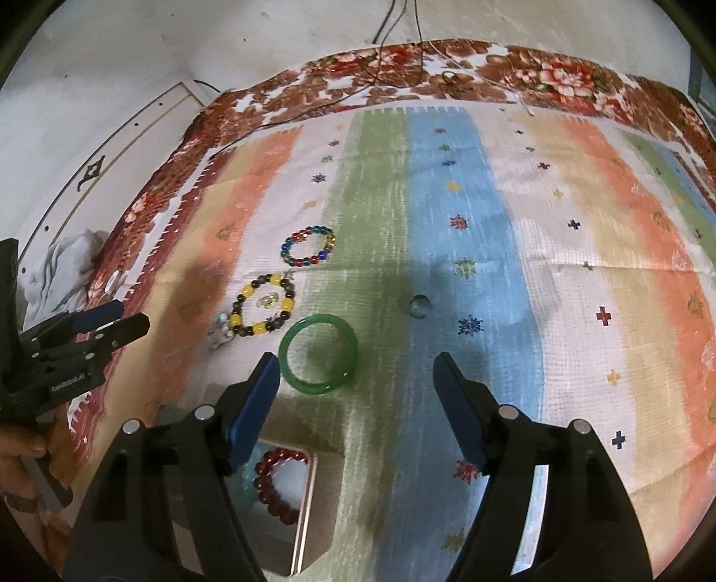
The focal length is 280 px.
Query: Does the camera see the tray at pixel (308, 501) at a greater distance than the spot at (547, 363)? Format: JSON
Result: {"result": false}
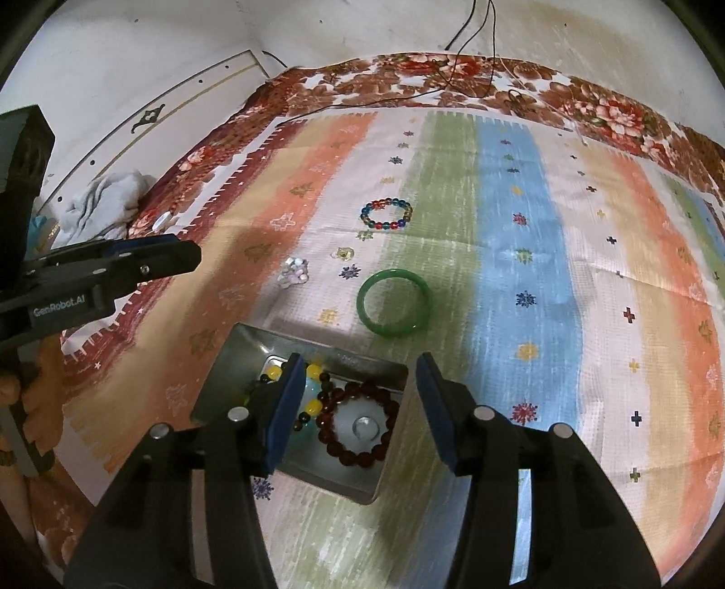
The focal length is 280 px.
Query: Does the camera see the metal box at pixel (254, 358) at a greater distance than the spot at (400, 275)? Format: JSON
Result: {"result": false}
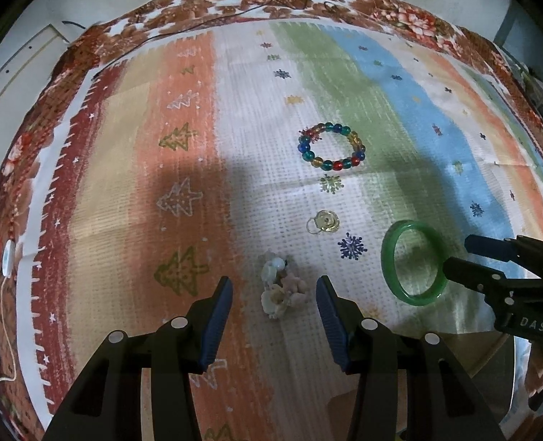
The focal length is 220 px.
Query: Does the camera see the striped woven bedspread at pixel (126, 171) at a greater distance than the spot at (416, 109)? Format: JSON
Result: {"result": false}
